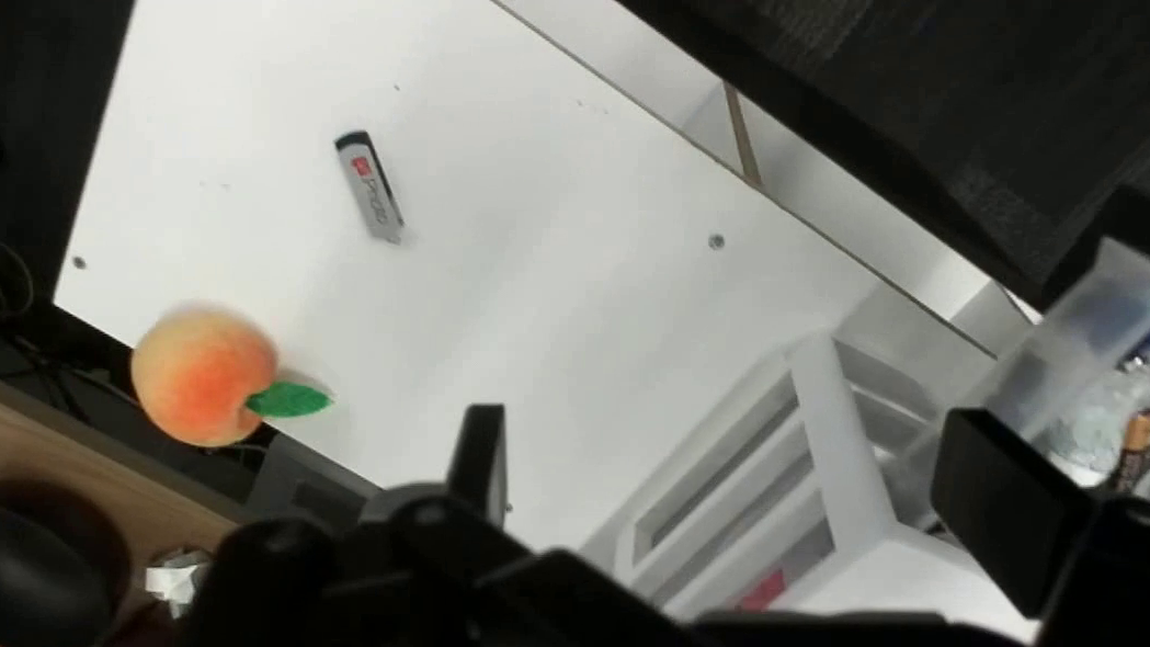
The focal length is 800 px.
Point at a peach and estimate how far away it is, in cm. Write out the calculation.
Location: (204, 354)
Opposite edges: (180, 440), (221, 311)
Span in the image = sqrt((221 - 180)^2 + (440 - 311)^2) = 135 px
Physical span: about 7.6 cm
Depth = focal length * physical span / span in the image = 800 * 7.6 / 135 = 45.0 cm
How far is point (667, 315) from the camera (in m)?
0.44
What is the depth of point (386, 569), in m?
0.11
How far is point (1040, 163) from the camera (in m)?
1.12
